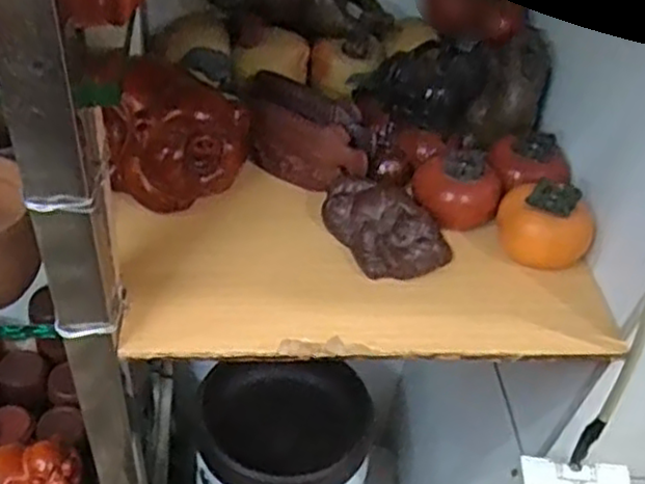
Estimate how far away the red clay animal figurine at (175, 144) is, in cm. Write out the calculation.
Edges: (157, 58), (158, 214)
True span ≈ 10.8 cm
Apparent span = √((158 − 157)² + (214 − 58)²) = 156 px
Focal length ≈ 730 px
Distance = focal length × true span / apparent span = 730 × 10.8 / 156 = 50.5 cm
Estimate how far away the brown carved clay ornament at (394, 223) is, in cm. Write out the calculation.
Edges: (343, 179), (424, 276)
True span ≈ 8.5 cm
Apparent span = √((424 − 343)² + (276 − 179)²) = 126 px
Distance = focal length × true span / apparent span = 730 × 8.5 / 126 = 49.2 cm
